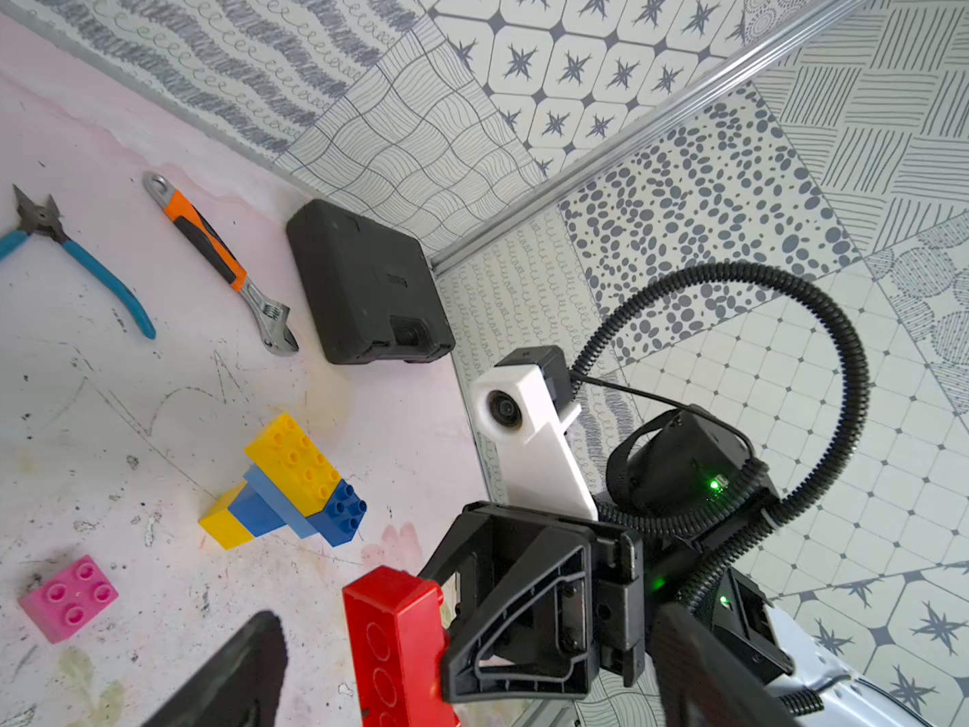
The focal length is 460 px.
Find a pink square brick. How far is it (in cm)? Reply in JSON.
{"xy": [68, 597], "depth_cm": 26.5}
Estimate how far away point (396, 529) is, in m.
0.546
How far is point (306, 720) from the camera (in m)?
0.374
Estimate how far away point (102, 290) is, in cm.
36.5
